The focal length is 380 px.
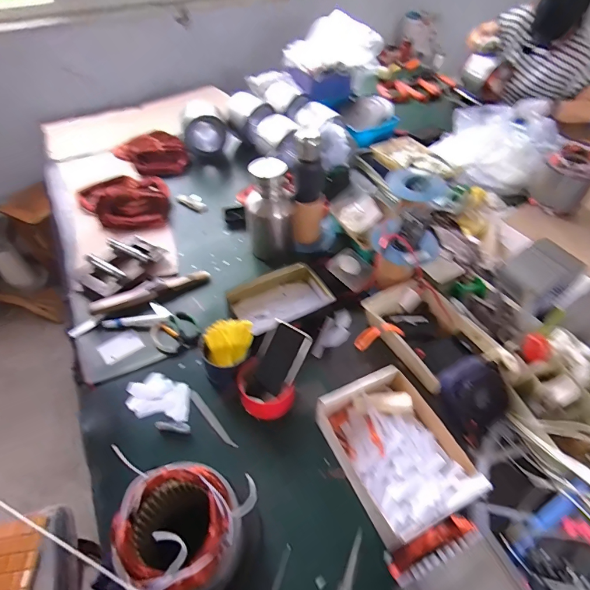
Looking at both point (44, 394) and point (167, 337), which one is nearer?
point (167, 337)

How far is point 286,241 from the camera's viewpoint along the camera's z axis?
1.017 m

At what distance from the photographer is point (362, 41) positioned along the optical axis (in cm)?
149.3

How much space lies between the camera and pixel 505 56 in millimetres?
1609

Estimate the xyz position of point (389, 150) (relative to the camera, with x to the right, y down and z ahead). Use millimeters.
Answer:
(338, -520, 1378)

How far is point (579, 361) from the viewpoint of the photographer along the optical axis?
28.25 inches

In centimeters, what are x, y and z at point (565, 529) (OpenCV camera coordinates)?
(38.8, 33.6, 55.0)

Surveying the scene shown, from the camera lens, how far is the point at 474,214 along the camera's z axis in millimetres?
1142

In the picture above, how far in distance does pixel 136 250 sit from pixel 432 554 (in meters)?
0.875

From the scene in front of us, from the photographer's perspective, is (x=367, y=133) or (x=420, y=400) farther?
(x=367, y=133)

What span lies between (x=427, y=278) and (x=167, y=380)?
0.632 metres

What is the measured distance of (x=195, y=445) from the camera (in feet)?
2.326

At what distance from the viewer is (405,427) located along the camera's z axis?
699mm

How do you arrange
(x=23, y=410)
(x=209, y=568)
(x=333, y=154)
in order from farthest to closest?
(x=23, y=410) → (x=333, y=154) → (x=209, y=568)

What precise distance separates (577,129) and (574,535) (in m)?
1.740

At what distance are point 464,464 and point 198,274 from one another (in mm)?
704

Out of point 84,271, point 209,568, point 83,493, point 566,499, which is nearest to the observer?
point 209,568

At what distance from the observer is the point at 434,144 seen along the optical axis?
4.508 feet

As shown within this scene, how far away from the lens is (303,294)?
946 mm

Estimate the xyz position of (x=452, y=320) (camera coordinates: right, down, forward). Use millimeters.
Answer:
(343, 57, 839)

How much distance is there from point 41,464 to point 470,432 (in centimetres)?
147.0

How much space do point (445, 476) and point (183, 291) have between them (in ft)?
2.283

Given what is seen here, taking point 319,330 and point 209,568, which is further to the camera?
point 319,330
